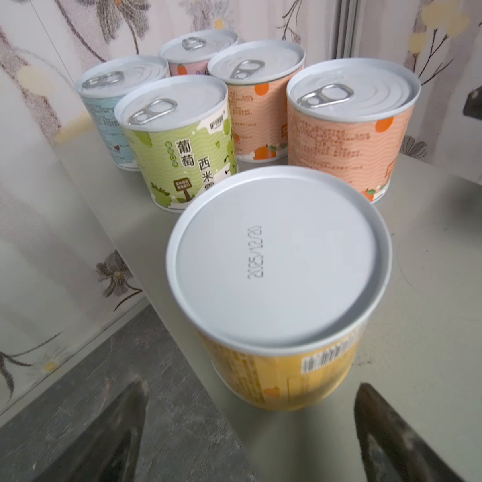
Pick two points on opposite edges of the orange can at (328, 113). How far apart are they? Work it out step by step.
Physical span ≈ 6.8 cm
Endpoints: (288, 100), (402, 138)
Span in the image = sqrt((402 - 288)^2 + (138 - 100)^2) = 120 px
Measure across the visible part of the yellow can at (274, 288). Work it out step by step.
Physical span ≈ 6.9 cm
Endpoints: (198, 332), (385, 226)
Span in the image = sqrt((385 - 198)^2 + (332 - 226)^2) = 215 px
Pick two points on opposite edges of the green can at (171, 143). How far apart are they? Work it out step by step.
Physical span ≈ 6.6 cm
Endpoints: (136, 160), (229, 118)
Span in the image = sqrt((229 - 136)^2 + (160 - 118)^2) = 102 px
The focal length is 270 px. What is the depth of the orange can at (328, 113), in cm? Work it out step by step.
Depth = focal length * physical span / span in the image = 270 * 6.8 / 120 = 15.3 cm
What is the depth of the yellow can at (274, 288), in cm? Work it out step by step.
Depth = focal length * physical span / span in the image = 270 * 6.9 / 215 = 8.7 cm
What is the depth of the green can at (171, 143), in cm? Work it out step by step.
Depth = focal length * physical span / span in the image = 270 * 6.6 / 102 = 17.5 cm
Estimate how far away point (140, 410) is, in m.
0.093
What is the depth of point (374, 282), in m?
0.081
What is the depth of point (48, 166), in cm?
37.7
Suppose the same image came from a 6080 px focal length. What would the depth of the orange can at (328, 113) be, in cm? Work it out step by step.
Depth = focal length * physical span / span in the image = 6080 * 6.8 / 120 = 344.5 cm
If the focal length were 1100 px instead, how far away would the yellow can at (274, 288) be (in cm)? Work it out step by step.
Depth = focal length * physical span / span in the image = 1100 * 6.9 / 215 = 35.3 cm
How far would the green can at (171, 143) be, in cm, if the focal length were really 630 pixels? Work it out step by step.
Depth = focal length * physical span / span in the image = 630 * 6.6 / 102 = 40.8 cm
